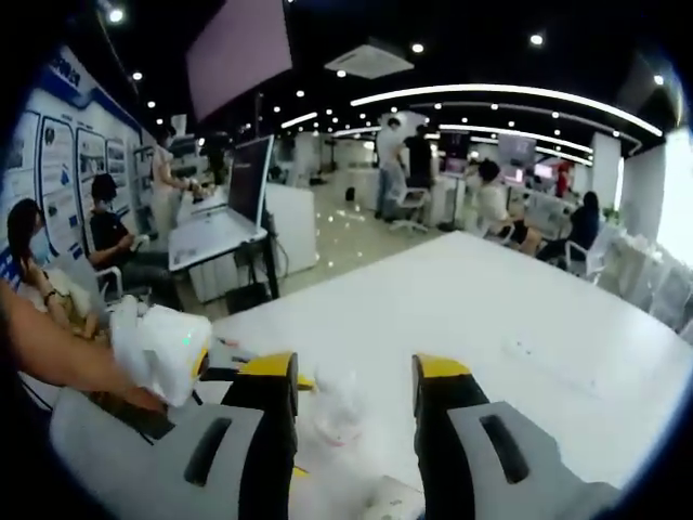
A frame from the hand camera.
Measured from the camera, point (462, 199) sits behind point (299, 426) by 306.9 cm.
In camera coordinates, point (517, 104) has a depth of 303.7 cm.
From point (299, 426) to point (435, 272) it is 56.1 cm.
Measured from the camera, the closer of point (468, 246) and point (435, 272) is point (435, 272).
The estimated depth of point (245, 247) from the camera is 52.3 cm.
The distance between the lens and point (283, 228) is 194.2 cm.
